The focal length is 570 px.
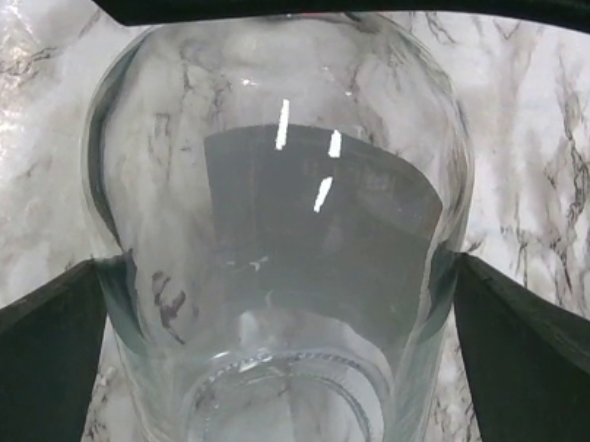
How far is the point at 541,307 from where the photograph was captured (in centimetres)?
10.5

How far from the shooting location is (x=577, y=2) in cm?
6.9

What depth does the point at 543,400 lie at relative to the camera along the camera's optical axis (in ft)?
0.29

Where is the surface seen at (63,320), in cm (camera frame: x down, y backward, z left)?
(2.0, -11.5, 4.6)

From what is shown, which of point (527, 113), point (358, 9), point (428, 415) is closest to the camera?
point (358, 9)

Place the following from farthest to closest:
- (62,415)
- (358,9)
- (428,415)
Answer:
(428,415) > (62,415) > (358,9)

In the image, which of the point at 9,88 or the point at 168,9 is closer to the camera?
the point at 168,9

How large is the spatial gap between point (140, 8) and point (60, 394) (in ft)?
0.25

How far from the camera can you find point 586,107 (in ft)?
1.06

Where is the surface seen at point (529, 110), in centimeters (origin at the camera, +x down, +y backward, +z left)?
(-6.1, -30.9, -12.9)

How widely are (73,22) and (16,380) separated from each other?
7.54 inches

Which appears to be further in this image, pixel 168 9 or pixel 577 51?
pixel 577 51

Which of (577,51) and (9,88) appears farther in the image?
(577,51)

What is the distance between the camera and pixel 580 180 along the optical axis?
0.31 m

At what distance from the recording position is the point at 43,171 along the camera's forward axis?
9.15 inches

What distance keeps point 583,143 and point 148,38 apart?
240 millimetres

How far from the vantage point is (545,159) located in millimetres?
308

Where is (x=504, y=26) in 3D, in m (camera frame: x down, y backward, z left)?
(-0.109, -0.313, -0.118)

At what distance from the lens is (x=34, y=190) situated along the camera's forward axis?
230mm

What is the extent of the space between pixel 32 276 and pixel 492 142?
229 mm

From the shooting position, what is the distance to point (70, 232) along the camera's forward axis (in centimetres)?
23.2

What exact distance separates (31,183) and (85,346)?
12.8cm

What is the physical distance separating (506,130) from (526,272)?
76 millimetres
